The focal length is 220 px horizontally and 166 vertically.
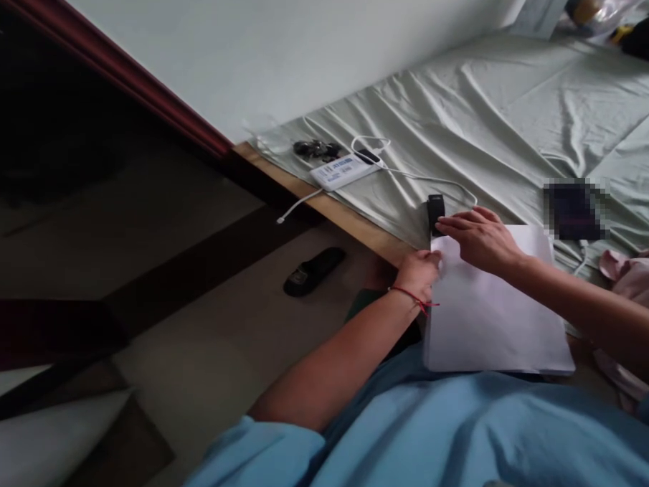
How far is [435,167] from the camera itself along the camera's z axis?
45.1 centimetres

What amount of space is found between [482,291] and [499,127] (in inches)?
21.21

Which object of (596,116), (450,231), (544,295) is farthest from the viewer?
(596,116)

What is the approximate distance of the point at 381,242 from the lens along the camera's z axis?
0.417 m

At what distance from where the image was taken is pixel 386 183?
0.477m

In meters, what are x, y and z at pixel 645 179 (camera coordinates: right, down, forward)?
(0.652, -0.184, 0.250)

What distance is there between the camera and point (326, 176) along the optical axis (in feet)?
1.656

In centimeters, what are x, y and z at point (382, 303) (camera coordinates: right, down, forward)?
(6.7, 9.9, 27.9)

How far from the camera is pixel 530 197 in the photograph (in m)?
0.340

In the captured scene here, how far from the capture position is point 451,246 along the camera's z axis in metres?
0.347

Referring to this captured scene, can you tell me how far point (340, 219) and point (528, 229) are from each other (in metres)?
0.363

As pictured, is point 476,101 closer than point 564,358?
No

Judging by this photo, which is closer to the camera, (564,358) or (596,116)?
(564,358)

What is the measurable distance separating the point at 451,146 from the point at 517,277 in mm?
433

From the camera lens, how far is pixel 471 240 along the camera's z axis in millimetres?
255

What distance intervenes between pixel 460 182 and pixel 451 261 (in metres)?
0.243

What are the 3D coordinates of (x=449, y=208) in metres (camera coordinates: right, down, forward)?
(0.235, -0.095, 0.399)

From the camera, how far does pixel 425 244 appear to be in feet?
1.231

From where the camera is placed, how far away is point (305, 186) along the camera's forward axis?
551 millimetres

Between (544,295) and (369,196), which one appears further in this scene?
(369,196)

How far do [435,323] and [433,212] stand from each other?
0.251m

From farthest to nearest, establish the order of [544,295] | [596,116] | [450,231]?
[596,116]
[450,231]
[544,295]

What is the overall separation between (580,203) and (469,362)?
0.469 metres
